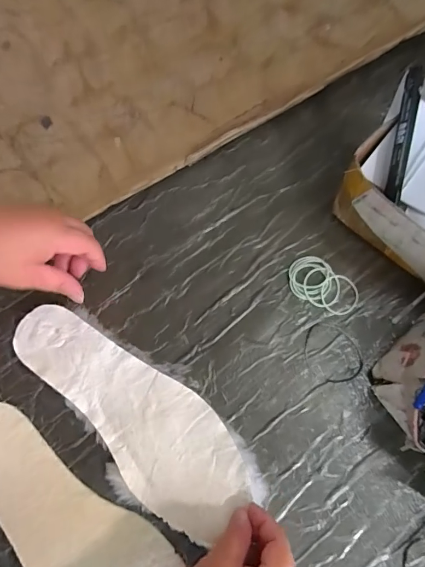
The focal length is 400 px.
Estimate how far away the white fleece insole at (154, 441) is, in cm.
37.3
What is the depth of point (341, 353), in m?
0.402
